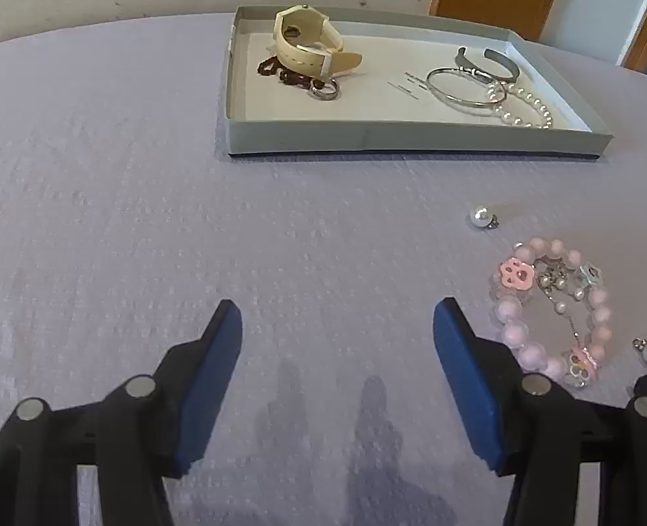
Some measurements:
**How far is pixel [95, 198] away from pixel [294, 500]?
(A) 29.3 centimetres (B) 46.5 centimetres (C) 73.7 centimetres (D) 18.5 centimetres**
D

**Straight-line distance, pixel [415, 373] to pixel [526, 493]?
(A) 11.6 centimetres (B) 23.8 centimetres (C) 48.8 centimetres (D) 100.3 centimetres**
A

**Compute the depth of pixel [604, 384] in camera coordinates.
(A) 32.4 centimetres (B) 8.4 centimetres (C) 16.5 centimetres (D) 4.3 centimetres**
C

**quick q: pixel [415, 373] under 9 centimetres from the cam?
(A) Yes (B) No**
B

